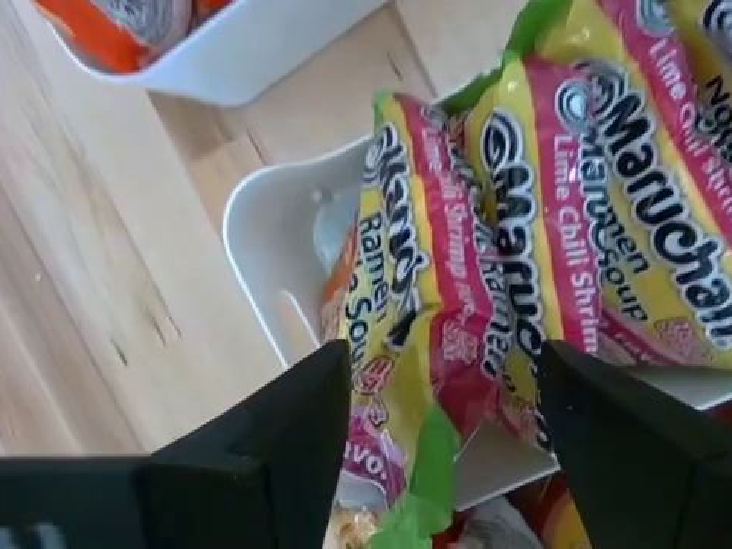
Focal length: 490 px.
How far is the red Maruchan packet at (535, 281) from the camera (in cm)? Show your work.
Real size ≈ 11.0 cm
Edge pixels: (523, 59), (545, 448)
Size in pixels = √((545 − 523)² + (448 − 59)²) = 390 px
Distance from the camera = focal length × real size / size in pixels = 490 × 11.0 / 390 = 13.8 cm
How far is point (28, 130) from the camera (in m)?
0.259
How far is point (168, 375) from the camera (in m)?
0.266
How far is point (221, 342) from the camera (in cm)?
26.1
